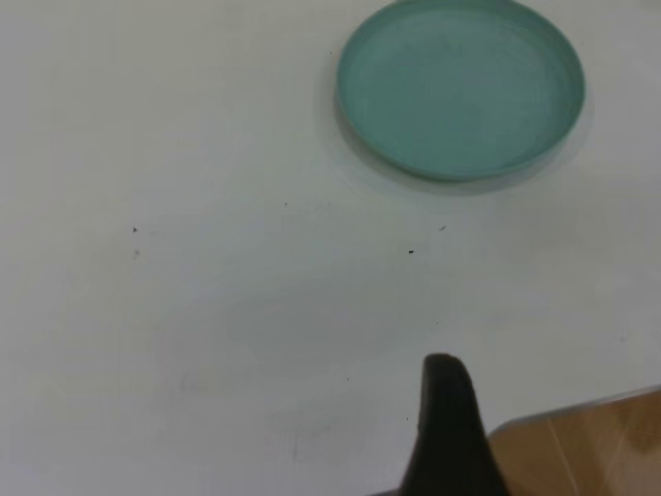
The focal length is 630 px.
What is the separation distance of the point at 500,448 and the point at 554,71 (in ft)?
1.04

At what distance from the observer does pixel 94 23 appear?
1.936 ft

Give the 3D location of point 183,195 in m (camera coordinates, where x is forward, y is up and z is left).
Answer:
(0.503, 0.048, 0.122)

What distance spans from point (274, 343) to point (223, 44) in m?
0.29

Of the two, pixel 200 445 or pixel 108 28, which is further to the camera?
pixel 108 28

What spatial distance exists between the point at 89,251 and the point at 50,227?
0.04m

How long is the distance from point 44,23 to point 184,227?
0.27 m

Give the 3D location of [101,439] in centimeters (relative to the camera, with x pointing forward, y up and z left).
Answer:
(41.9, -12.1, 15.5)

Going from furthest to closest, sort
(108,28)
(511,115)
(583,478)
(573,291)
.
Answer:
(108,28) → (511,115) → (573,291) → (583,478)

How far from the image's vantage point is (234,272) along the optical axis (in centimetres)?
47.0

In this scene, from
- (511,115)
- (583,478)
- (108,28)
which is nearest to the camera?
(583,478)

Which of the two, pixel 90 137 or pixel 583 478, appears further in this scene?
pixel 90 137

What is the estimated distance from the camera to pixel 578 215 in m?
0.48

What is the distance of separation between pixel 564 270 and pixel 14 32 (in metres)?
0.53

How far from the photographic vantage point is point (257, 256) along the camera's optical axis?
0.47 m

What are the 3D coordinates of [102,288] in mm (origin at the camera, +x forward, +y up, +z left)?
(469, -25, 173)

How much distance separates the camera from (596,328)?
1.446 feet

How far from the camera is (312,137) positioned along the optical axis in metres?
0.52

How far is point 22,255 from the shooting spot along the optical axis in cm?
48.4

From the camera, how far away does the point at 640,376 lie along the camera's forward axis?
0.42 meters

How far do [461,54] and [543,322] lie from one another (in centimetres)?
25.1

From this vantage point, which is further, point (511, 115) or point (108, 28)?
point (108, 28)

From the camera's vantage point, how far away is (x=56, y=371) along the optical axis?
1.449 feet
